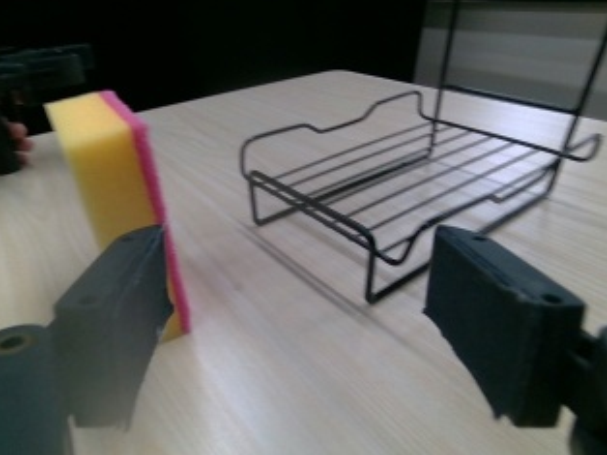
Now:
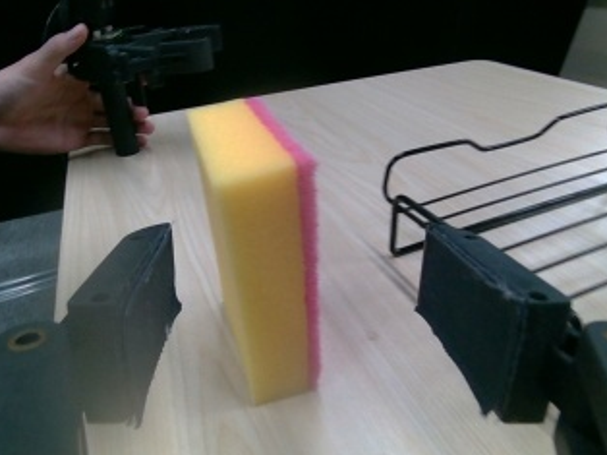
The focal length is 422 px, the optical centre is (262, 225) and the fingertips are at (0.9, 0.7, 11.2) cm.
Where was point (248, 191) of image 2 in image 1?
[94, 151]
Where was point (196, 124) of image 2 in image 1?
[53, 112]
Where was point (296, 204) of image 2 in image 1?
[136, 160]
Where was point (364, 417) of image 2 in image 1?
[230, 344]
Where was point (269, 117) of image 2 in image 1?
[116, 101]
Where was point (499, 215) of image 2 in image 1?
[337, 183]
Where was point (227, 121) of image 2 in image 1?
[79, 107]
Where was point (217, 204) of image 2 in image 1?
[70, 164]
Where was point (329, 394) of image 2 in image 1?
[201, 333]
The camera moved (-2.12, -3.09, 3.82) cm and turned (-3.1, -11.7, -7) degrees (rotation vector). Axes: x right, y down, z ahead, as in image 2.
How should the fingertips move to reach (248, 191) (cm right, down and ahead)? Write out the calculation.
In image 1: (94, 151)
Lens distortion: small
Without the rotation = (94, 151) rotated by (3.1, 11.7, 7) degrees = (197, 118)
Shift in y = 118 - 191 = -73 px
Pixels from centre = 118 - 225 = -107 px
Depth = (focal length × move down - pixels from centre × move ahead) / shift = (422 × (-3.09) - (-107) × 3.82) / (-73) = (-1303.98 - (-408.74)) / (-73) = -895.24 / (-73) = 12.3 cm
Right of the camera = (x - centre x) × depth / focal length = (248 - 262) × 12.3 / 422 = -0.4 cm
Down from the camera = (y - centre y) × depth / focal length = (191 - 225) × 12.3 / 422 = -1.0 cm
From the fingertips = (right, down, depth) - fingertips = (-0.4, -1.0, 12.3) - (0.9, 0.7, 11.2) = (-1.3, -1.7, 1.1) cm
Between the fingers? maybe
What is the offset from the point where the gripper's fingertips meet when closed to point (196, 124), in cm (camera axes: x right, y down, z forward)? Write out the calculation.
In image 1: (53, 112)
Lens distortion: small
Without the rotation = (53, 112) rotated by (3.1, 11.7, 7) degrees = (164, 78)
Shift in y = 78 - 124 = -46 px
Pixels from centre = 78 - 225 = -147 px
Depth = (focal length × move down - pixels from centre × move ahead) / shift = (422 × (-3.09) - (-147) × 3.82) / (-46) = (-1303.98 - (-561.54)) / (-46) = -742.44 / (-46) = 16.1 cm
Right of the camera = (x - centre x) × depth / focal length = (196 - 262) × 16.1 / 422 = -2.5 cm
Down from the camera = (y - centre y) × depth / focal length = (124 - 225) × 16.1 / 422 = -3.9 cm
From the fingertips = (right, down, depth) - fingertips = (-2.5, -3.9, 16.1) - (0.9, 0.7, 11.2) = (-3.4, -4.6, 4.9) cm
Between the fingers? no
